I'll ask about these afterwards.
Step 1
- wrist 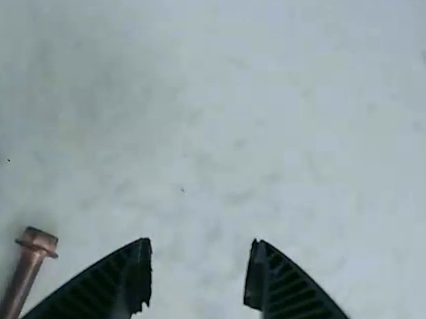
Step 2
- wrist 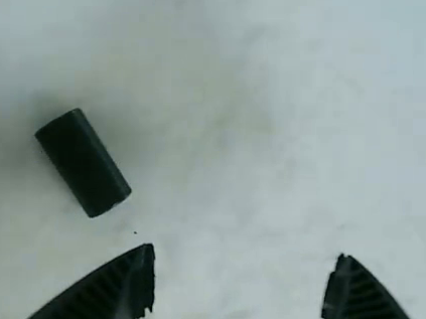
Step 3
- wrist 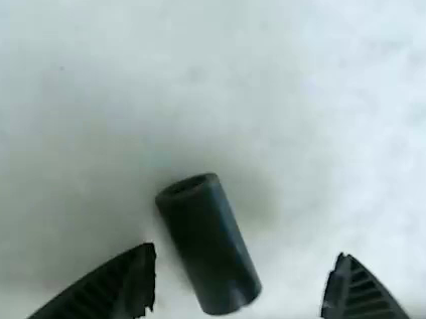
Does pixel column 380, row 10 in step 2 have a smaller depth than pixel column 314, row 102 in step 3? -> No.
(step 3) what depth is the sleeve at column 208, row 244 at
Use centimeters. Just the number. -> 11.5
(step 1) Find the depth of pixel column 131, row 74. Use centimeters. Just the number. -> 24.3
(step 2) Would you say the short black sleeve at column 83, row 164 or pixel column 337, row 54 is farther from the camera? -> pixel column 337, row 54
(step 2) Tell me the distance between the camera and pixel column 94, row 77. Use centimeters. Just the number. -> 16.4
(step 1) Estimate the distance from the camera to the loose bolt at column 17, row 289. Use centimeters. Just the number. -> 19.4
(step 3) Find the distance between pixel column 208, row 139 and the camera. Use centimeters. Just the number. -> 13.0
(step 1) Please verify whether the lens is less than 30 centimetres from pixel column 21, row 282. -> Yes.
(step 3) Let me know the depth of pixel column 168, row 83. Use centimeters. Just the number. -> 12.4
